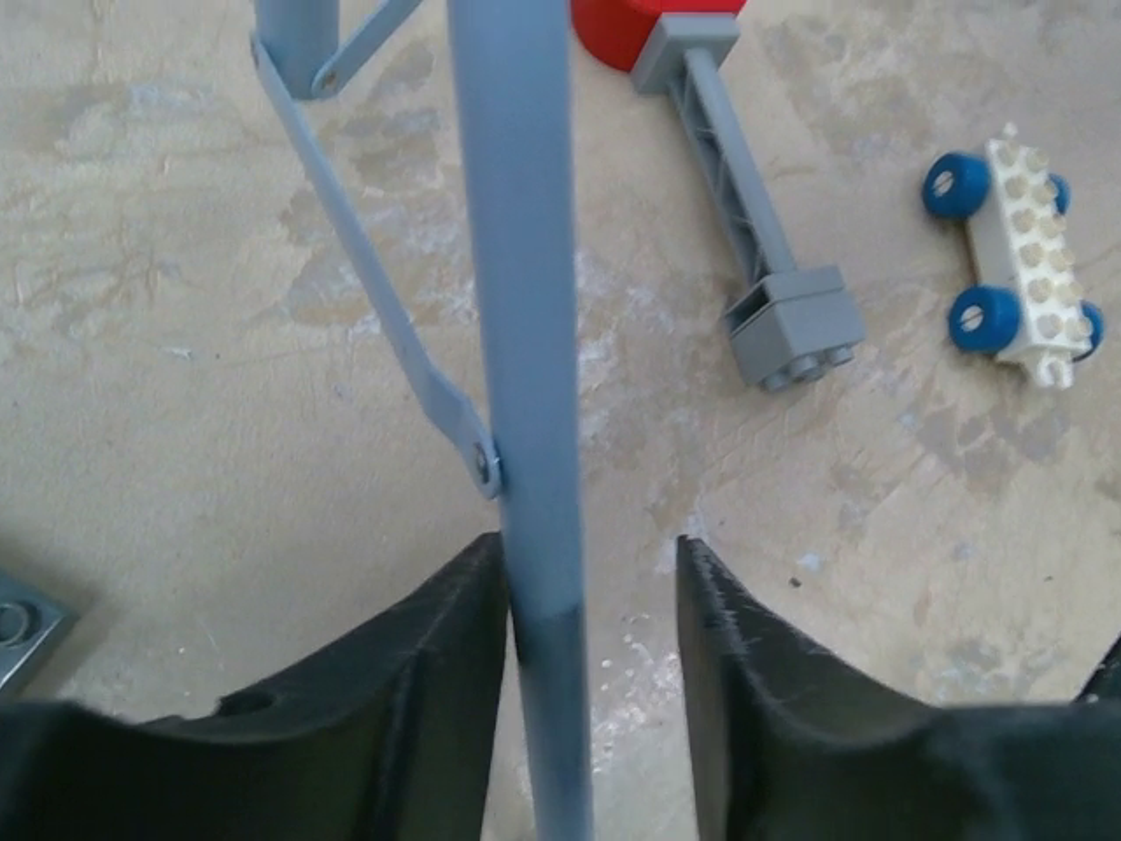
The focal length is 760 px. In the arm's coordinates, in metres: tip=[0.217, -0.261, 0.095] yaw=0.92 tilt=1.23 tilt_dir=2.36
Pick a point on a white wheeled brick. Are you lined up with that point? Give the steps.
White wheeled brick: at (1020, 263)
Where the gripper would land, going straight down: (508, 604)
Offset right in the picture ≈ 0.197 m
Offset up in the picture ≈ 0.141 m
Picture right, in the arm's axes = (cos(yaw), sin(yaw)) = (cos(0.92), sin(0.92)) = (0.606, 0.796)
Picture up, in the arm's axes = (-sin(yaw), cos(yaw)) = (-0.796, 0.606)
Move = offset right × picture right + offset up × picture up = 0.197 × (0.606, 0.796) + 0.141 × (-0.796, 0.606) = (0.007, 0.242) m
Goal = tip + move = (0.217, -0.261) + (0.007, 0.242) = (0.224, -0.019) m
Length of the move = √(0.007² + 0.242²) = 0.242 m
Lined up (within 0.02 m)? 0.242 ≥ 0.02, so no
